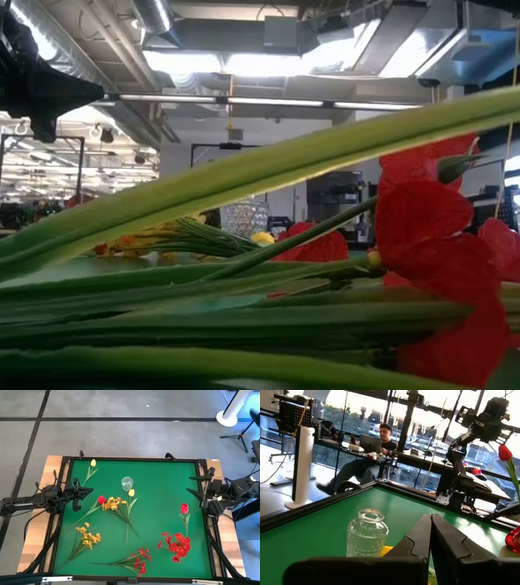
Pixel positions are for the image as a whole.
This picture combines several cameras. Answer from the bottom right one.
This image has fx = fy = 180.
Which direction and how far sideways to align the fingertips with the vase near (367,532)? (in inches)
left by 3.7
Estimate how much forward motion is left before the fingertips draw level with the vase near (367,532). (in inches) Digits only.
7.1
